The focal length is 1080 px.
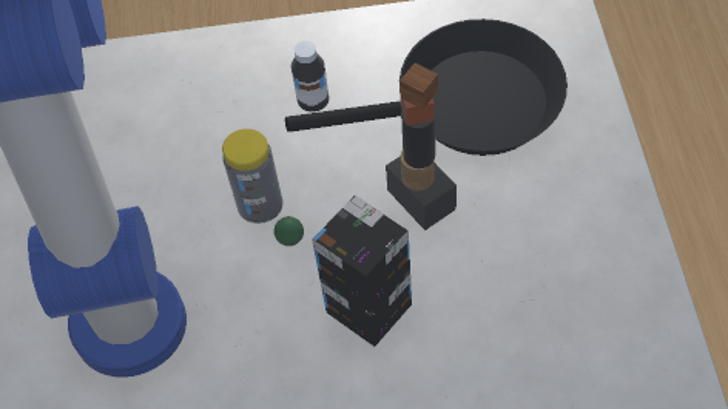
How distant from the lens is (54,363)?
4.556ft

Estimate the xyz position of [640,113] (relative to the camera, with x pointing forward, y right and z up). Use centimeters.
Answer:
(271.7, 70.6, 23.3)

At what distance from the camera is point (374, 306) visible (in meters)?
1.288

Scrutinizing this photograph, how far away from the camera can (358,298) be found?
1.283m

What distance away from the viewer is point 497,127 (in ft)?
5.059

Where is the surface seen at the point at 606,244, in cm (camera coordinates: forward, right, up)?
(143.1, 32.6, -5.4)

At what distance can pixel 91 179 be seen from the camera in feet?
3.790

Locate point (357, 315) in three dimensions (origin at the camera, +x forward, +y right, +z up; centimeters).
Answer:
(133.0, -0.8, -13.6)

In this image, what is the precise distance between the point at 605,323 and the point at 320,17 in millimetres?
656

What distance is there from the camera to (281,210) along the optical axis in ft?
4.895

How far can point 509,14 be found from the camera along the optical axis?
1.661 m

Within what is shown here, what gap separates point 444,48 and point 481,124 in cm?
14.0

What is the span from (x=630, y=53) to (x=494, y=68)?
1.342 meters

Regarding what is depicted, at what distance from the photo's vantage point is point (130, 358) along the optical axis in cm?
134.7

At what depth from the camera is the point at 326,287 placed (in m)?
1.333

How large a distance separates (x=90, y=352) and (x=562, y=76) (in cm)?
74.3
